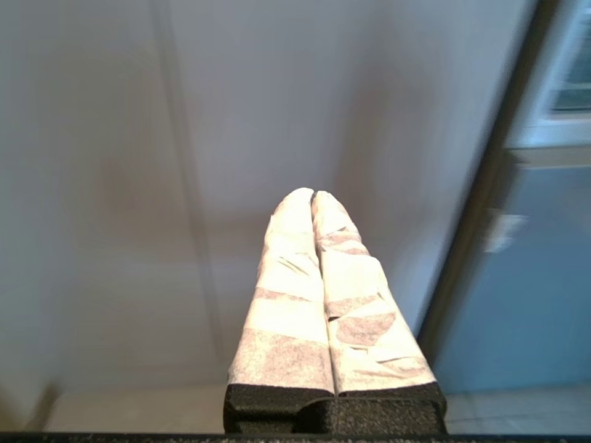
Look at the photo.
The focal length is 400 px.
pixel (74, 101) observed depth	61.5 cm
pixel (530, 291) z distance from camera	90.0 cm
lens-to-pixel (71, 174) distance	69.8 cm
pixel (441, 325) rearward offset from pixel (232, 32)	44.1 cm
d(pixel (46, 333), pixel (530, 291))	114.4 cm
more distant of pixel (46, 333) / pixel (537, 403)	Pixel (537, 403)
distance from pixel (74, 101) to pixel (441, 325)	92.6 cm
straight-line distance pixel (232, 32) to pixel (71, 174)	37.8 cm
